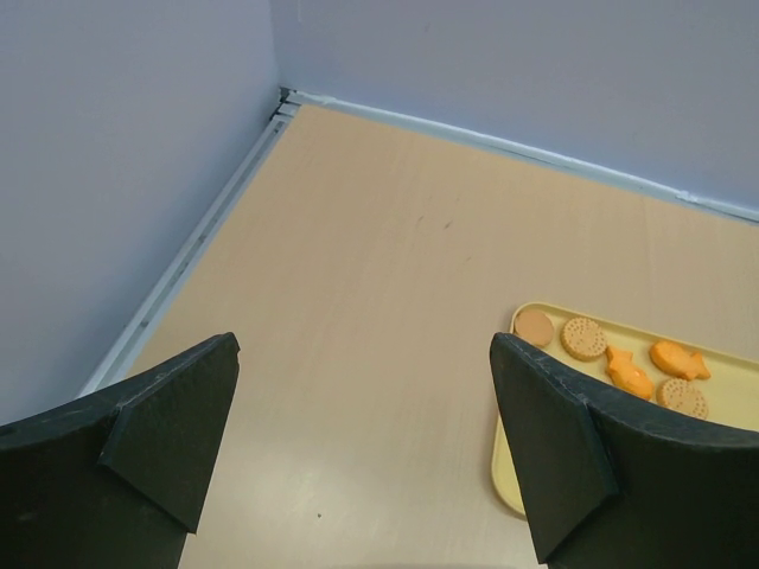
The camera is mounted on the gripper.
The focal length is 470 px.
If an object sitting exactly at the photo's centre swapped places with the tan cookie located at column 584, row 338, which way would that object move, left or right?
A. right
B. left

A

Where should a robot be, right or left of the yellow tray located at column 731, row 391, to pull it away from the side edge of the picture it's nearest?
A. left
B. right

A

